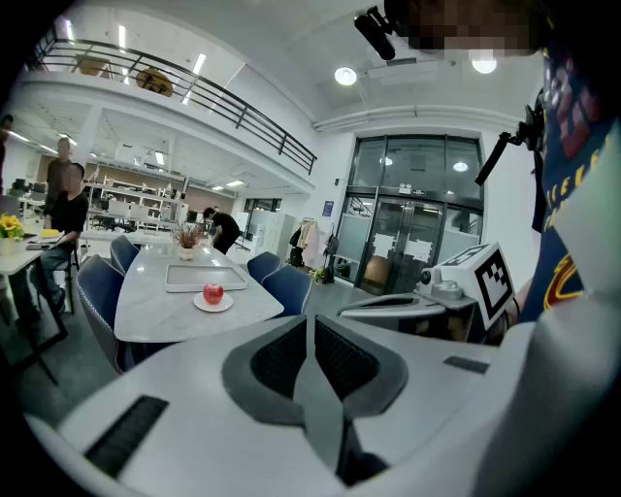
(1) Is the camera closer to the surface at column 227, row 281 than to the surface at column 288, row 155? Write 1 for yes and 0 for no.
Solution: 1
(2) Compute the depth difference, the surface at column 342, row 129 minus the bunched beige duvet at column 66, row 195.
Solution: There isn't a bunched beige duvet in this view.
(3) Work out how much farther the surface at column 270, row 194 lies from the camera than the surface at column 283, row 293 does.
Solution: 4.48m.
(4) Locate the apple with one point.
Solution: column 212, row 292
